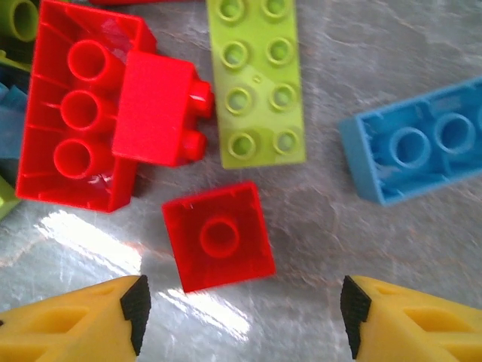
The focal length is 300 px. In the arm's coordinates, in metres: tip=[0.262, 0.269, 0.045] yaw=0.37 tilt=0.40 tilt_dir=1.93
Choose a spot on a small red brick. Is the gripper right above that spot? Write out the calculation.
Small red brick: at (219, 237)
Going straight down, the gripper lands at: (245, 282)
Error right in the image ≈ -0.009 m
Error up in the image ≈ 0.013 m
Image right, in the arm's axes = (cos(yaw), sin(yaw)) = (cos(0.37), sin(0.37)) = (0.932, 0.362)
Image up, in the arm's axes = (-sin(yaw), cos(yaw)) = (-0.362, 0.932)
Move = error right × image right + error up × image up = -0.009 × (0.932, 0.362) + 0.013 × (-0.362, 0.932) = (-0.013, 0.009) m
Goal = tip + move = (0.262, 0.269) + (-0.013, 0.009) = (0.249, 0.278) m
Distance to move = √((-0.013)² + 0.009²) = 0.016 m
Lined up (within 0.02 m)? 0.016 < 0.02, so yes
